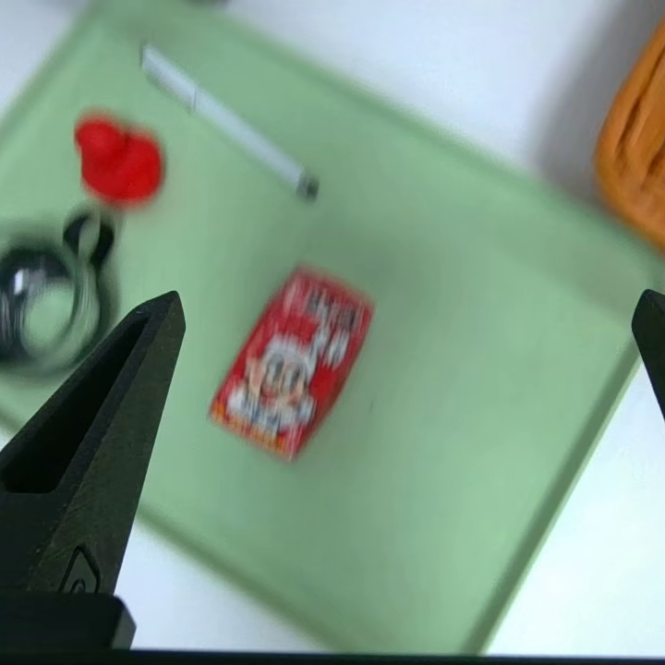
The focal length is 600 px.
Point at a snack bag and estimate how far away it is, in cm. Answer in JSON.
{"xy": [295, 361], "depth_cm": 29.7}
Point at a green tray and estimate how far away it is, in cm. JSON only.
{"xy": [380, 534], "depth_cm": 30.9}
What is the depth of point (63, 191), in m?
0.35
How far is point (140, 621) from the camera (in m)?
0.30
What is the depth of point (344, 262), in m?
0.34
